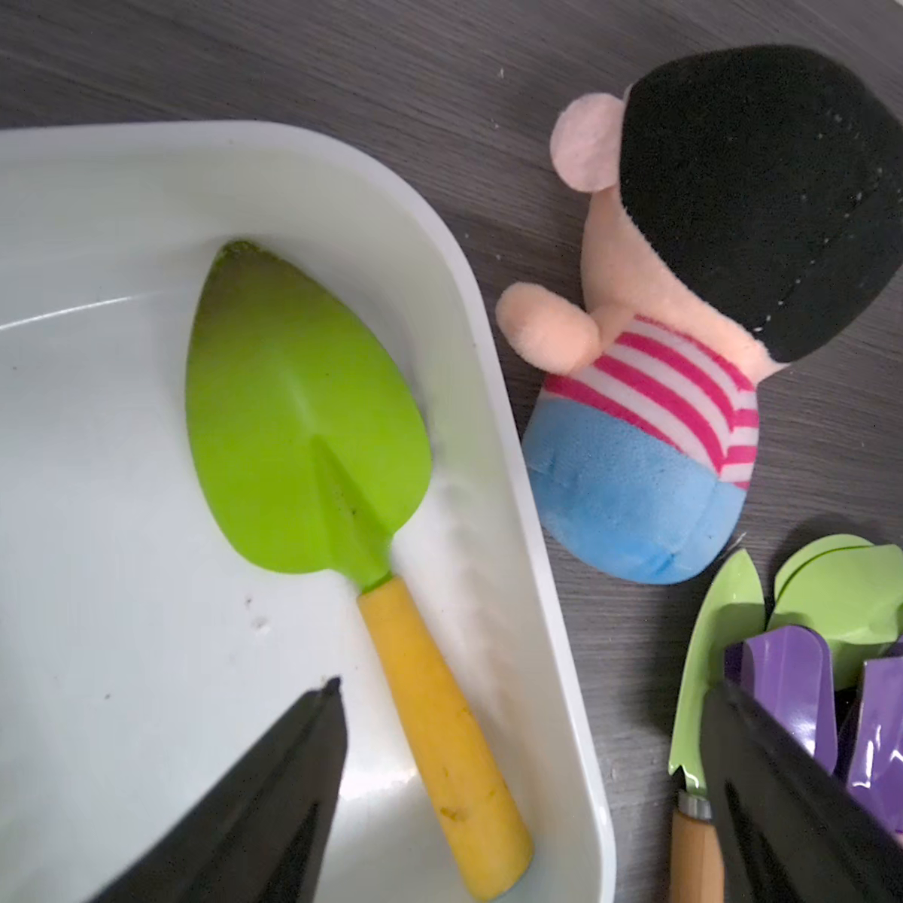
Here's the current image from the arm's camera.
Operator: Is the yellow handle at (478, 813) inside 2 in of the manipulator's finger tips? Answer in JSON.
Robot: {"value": false}
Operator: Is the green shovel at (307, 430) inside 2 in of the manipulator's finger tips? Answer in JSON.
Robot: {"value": false}
